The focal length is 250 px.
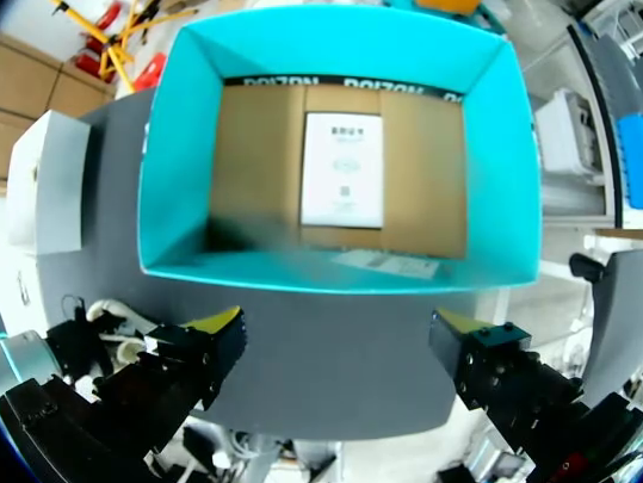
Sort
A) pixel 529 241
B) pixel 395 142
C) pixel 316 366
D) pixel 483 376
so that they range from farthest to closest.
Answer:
pixel 316 366 > pixel 395 142 > pixel 529 241 > pixel 483 376

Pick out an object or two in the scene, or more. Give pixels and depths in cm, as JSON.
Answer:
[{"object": "shoebox", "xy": [340, 146], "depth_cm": 33.8}, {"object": "white paper label", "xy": [342, 171], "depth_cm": 34.0}]

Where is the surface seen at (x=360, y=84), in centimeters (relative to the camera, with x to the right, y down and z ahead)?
(5.4, -22.7, 31.2)

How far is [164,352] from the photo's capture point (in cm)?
6.8

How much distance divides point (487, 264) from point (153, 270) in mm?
389

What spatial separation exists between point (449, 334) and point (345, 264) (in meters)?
0.182

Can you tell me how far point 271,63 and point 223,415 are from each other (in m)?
0.614

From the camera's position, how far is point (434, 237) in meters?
0.337

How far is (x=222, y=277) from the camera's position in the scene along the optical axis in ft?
0.652

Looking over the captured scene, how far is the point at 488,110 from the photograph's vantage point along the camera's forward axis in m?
0.249

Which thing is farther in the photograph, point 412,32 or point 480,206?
point 480,206

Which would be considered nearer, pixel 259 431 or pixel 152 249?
pixel 152 249

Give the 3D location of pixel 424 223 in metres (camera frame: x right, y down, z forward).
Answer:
(0.145, -0.024, 0.337)

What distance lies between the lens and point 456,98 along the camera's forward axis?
0.306 m

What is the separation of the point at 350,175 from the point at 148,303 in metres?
0.418

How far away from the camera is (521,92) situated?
0.580ft

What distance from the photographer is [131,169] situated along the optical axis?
14.30 inches

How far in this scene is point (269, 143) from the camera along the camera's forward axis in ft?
1.125
